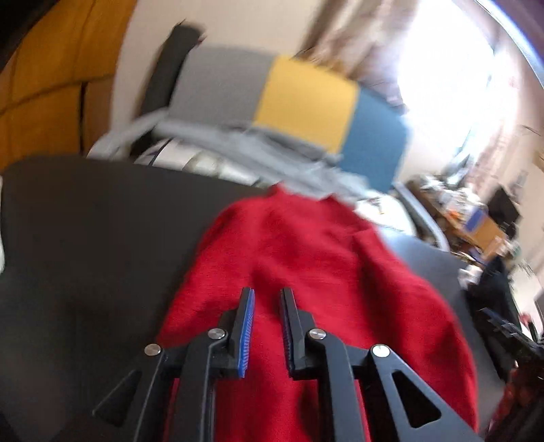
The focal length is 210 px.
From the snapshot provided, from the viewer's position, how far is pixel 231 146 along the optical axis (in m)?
0.607

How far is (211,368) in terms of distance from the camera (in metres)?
0.061

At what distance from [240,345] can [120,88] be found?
4.744ft

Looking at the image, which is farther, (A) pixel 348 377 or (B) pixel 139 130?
(B) pixel 139 130

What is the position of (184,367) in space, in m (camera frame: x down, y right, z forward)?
(0.043, -0.027, 0.055)

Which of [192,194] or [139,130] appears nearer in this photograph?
[192,194]

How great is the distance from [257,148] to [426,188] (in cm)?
121.9

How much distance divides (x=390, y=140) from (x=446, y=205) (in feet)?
2.086

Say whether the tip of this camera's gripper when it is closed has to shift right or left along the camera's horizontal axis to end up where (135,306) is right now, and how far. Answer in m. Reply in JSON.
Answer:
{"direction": "left", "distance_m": 0.110}

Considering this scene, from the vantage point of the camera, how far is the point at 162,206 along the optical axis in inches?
9.49

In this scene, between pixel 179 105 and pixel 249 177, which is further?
pixel 179 105

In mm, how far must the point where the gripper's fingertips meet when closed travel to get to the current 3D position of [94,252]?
181

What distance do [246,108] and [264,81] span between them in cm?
14.2

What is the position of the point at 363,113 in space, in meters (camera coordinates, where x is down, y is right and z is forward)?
(-0.558, 0.432, 0.756)

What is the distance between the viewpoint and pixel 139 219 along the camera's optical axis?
0.213 meters

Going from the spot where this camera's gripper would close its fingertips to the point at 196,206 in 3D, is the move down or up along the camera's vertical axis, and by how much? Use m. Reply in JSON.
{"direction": "up", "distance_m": 0.075}

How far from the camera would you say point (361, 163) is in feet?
2.840

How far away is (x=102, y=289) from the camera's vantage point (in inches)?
5.46

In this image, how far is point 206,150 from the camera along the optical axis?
0.600m

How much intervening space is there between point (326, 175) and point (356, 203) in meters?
0.156

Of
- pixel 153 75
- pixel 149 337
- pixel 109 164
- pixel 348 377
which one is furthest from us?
pixel 153 75

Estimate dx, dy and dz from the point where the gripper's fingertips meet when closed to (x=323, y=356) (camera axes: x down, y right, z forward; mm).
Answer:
(8, 20, -65)

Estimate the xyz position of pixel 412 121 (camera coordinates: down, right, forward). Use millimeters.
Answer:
(-763, 960, 980)

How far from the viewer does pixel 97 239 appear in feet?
0.562

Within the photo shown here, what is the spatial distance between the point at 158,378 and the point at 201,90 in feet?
3.044

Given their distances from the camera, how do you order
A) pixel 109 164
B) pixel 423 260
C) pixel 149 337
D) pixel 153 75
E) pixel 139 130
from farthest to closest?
pixel 153 75
pixel 139 130
pixel 423 260
pixel 109 164
pixel 149 337

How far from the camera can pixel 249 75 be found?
66.0 cm
